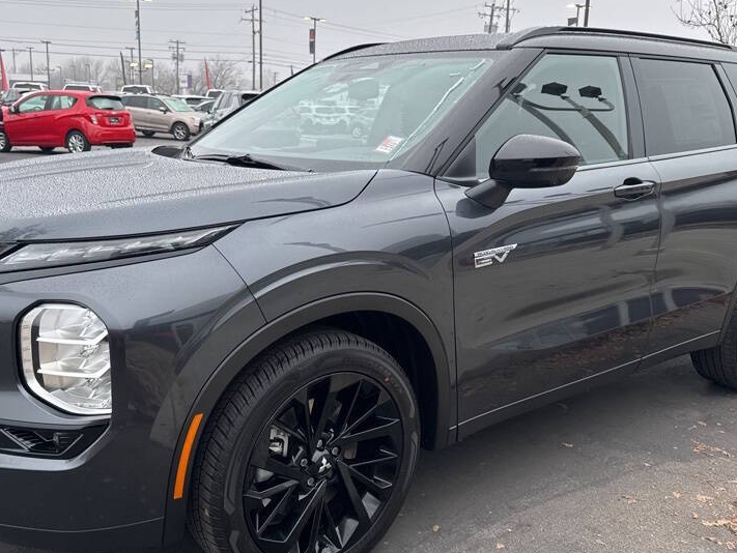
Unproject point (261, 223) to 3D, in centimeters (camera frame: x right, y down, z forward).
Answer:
(-32, -16, 229)

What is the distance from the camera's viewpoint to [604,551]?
2.87m

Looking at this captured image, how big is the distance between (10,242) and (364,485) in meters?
1.36

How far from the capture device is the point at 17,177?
2780 millimetres

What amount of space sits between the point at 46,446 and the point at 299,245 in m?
0.88

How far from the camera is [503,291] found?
2.85 metres

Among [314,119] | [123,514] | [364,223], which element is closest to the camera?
[123,514]

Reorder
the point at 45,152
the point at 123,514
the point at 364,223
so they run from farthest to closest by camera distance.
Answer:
the point at 45,152
the point at 364,223
the point at 123,514

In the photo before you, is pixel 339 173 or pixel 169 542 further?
pixel 339 173

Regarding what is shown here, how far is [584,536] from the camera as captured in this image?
2960 mm

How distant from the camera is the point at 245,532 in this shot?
2.30 meters

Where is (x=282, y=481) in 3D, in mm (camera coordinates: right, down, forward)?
(-265, 628, 2402)

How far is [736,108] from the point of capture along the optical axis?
4.19 m

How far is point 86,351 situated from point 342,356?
0.77m

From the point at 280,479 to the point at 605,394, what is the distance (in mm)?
2618

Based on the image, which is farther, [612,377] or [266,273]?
[612,377]

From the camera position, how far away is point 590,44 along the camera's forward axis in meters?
3.43

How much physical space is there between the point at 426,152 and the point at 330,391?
3.05ft

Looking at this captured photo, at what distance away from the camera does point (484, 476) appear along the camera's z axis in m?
3.39

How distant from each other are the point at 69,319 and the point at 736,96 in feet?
12.0

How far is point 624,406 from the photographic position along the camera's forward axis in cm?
429

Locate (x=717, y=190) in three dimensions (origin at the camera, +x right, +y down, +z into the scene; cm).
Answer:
(168, -42, 382)

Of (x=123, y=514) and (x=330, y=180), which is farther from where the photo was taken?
(x=330, y=180)
